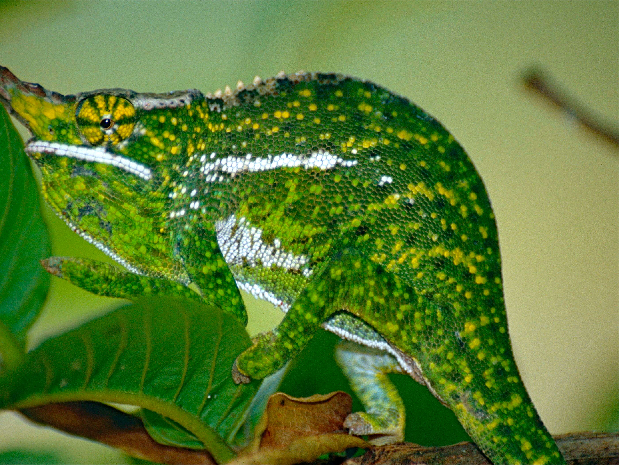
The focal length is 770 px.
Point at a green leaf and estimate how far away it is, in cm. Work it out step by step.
Pixel: (149, 368)
Edge pixels: (28, 358), (259, 383)
Apparent size = sqrt((259 - 28)^2 + (383 - 358)^2) = 232 px
Real size ≈ 3.5 cm
Depth = focal length * real size / apparent size = 770 * 3.5 / 232 = 11.6 cm
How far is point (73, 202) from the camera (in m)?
0.14
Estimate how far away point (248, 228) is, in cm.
13.9
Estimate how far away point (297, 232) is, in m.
0.14
